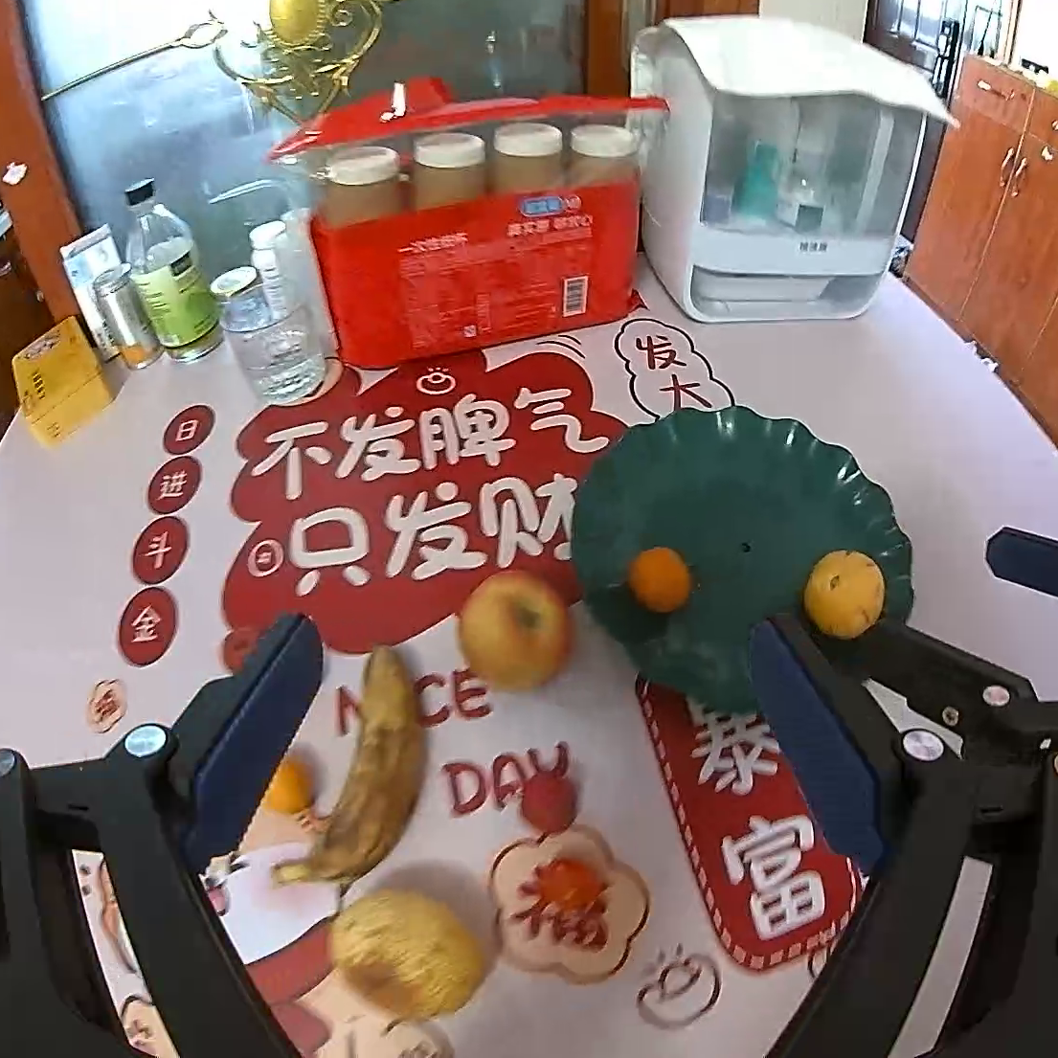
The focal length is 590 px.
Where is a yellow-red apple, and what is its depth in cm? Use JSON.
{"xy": [515, 630], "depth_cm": 29.6}
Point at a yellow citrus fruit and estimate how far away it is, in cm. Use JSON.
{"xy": [845, 590], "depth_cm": 30.6}
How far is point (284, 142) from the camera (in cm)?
38.2
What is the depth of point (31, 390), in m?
0.464
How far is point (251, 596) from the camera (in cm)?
36.7
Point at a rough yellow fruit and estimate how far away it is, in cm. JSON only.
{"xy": [405, 951], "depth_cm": 18.3}
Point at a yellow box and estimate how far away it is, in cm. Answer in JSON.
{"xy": [63, 379], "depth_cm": 47.2}
